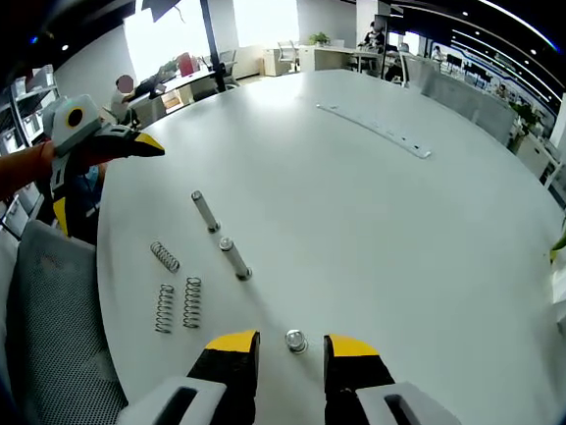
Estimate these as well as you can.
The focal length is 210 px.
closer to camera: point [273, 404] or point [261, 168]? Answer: point [273, 404]
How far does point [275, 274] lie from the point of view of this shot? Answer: 201 mm
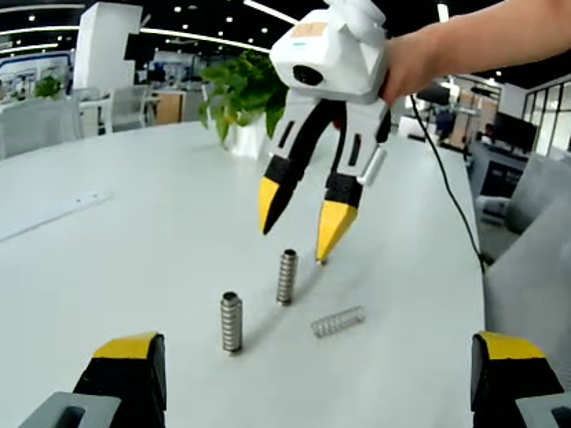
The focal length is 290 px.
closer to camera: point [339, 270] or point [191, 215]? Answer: point [339, 270]
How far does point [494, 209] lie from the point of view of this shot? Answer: 1336 mm
